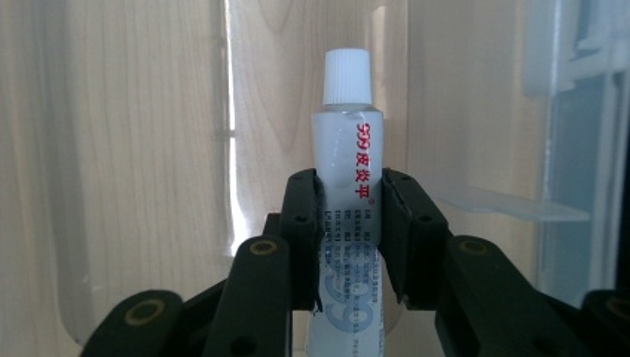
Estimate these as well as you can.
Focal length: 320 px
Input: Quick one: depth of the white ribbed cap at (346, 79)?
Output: 9.3 centimeters.
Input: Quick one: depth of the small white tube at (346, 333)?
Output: 9.3 centimeters.
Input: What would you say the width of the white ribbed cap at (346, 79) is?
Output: 1.3 centimeters.
